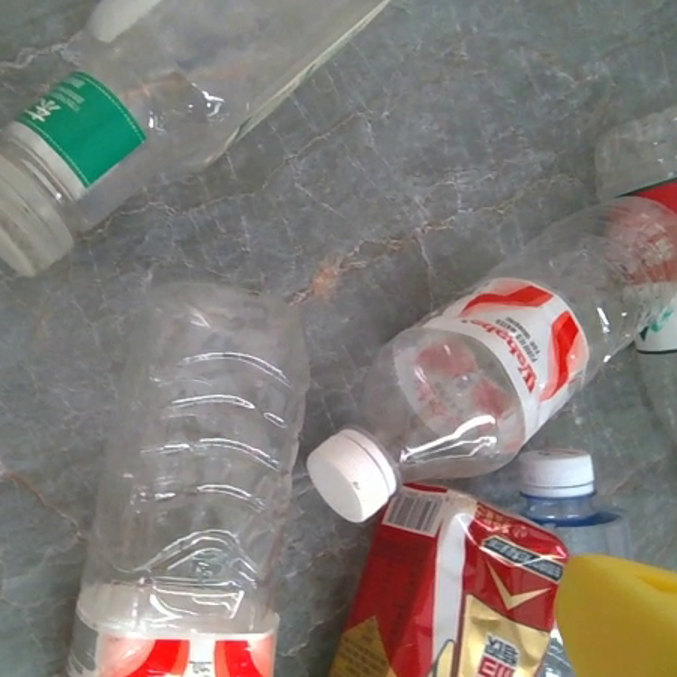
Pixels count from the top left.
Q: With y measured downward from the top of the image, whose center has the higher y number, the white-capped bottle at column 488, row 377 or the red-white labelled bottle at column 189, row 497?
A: The red-white labelled bottle.
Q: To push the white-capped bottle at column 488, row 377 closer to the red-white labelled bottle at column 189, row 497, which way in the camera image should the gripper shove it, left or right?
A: Left.
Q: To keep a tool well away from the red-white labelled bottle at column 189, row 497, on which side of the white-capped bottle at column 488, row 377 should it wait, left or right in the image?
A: Right.
